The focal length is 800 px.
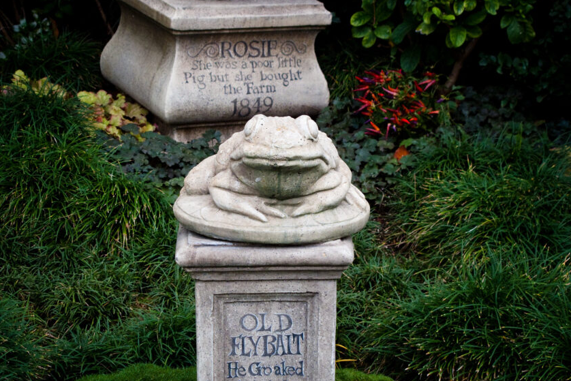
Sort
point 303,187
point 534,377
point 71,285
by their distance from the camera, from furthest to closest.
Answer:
point 71,285 → point 534,377 → point 303,187

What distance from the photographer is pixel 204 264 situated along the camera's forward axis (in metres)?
2.84

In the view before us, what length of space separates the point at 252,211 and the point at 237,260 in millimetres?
184

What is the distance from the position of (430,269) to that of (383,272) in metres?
0.25

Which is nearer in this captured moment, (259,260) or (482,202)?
(259,260)

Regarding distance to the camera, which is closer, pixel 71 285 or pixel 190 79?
pixel 71 285

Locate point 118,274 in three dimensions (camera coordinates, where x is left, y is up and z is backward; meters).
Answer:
(0.91, -0.46, -4.31)

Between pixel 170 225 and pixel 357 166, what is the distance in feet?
4.22

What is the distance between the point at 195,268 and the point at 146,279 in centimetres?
158

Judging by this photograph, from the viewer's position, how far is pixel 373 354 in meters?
4.02

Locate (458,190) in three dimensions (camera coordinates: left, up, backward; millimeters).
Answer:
(-1005, 0, -4652)

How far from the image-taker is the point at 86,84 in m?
6.03

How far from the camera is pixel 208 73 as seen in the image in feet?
17.3

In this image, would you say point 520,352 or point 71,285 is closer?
point 520,352

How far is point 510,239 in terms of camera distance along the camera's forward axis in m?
4.34

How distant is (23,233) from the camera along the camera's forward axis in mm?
4459

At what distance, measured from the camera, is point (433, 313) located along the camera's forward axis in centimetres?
376

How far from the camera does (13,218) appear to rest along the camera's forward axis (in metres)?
4.47

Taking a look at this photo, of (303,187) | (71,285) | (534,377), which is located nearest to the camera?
(303,187)

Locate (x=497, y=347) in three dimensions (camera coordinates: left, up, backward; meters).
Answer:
(-0.93, -0.69, -3.54)

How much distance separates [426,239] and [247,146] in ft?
6.86

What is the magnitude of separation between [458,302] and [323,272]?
3.48 feet

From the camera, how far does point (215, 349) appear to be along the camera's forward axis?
306 cm
